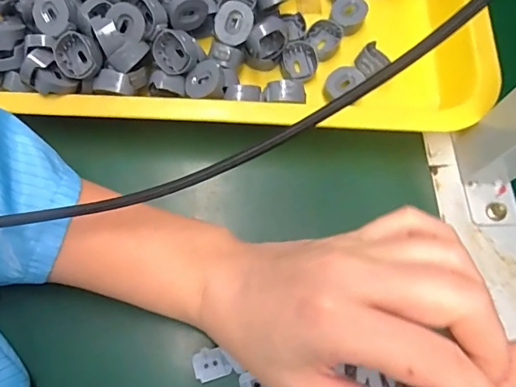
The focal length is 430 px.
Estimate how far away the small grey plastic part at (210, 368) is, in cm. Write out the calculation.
Edge pixels: (192, 366), (232, 366)
Physical span ≈ 2.3 cm
Span in the image = 232 − 192 = 40 px
Depth = focal length × physical span ÷ span in the image = 430 × 2.3 ÷ 40 = 24.7 cm
